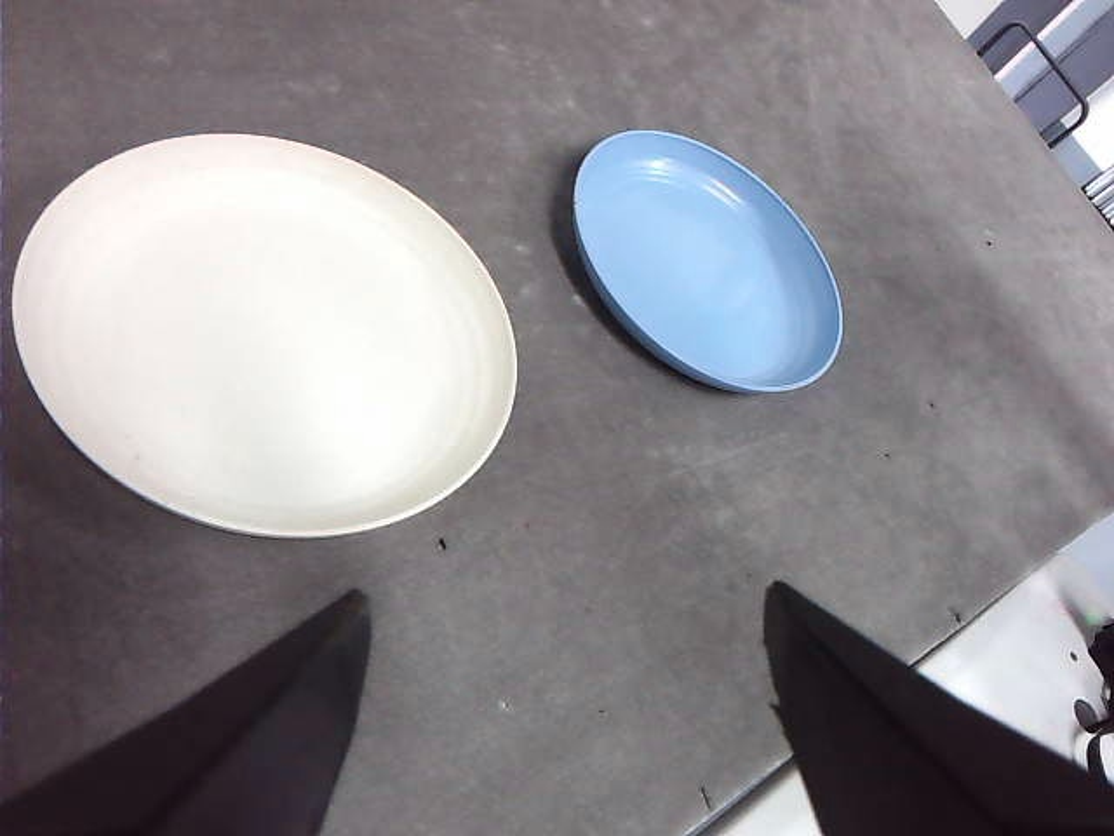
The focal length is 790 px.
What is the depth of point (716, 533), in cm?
42.3
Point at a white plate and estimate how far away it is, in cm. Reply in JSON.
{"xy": [263, 333], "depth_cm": 35.2}
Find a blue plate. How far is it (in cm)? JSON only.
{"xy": [709, 260], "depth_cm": 52.8}
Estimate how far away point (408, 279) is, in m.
0.40
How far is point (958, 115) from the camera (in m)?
0.85
